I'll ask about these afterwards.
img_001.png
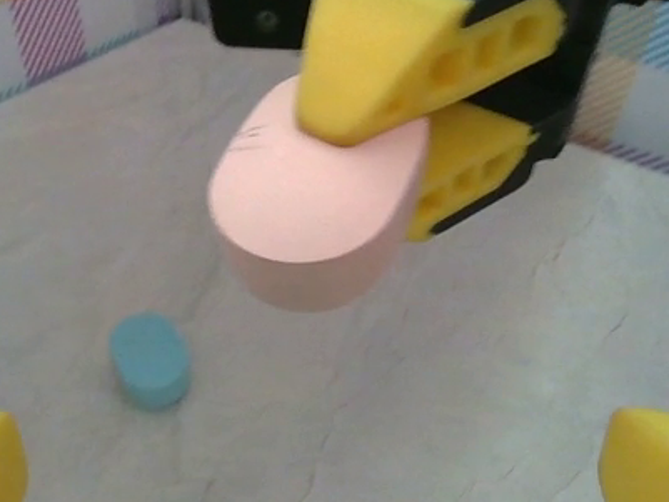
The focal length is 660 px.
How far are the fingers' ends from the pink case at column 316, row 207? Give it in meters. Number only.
0.050
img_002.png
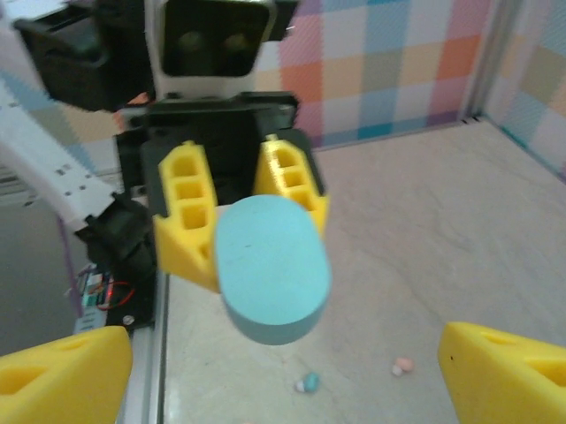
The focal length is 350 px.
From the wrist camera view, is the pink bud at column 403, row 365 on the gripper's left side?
nope
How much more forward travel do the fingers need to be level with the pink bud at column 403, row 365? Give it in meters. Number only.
0.223
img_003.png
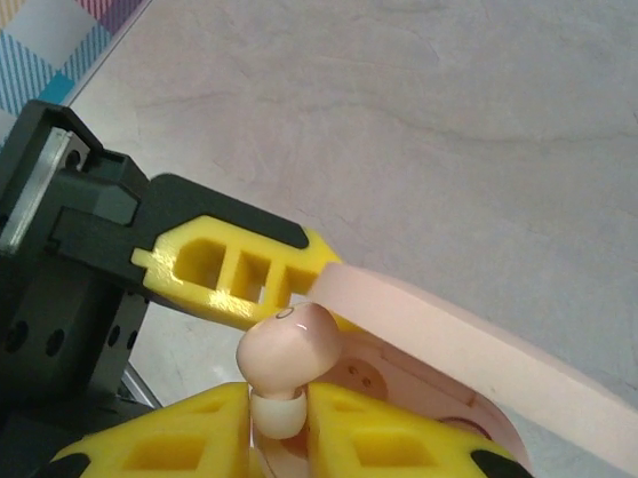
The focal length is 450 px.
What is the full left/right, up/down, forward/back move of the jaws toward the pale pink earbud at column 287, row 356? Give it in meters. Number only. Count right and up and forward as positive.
0.002, 0.016, -0.003
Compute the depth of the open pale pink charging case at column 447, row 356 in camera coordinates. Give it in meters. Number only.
0.063
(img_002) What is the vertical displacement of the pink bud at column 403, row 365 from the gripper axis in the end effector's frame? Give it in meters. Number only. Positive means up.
-0.273
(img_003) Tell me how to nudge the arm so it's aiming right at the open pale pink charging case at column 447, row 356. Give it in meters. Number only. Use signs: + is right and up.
0.023, 0.030
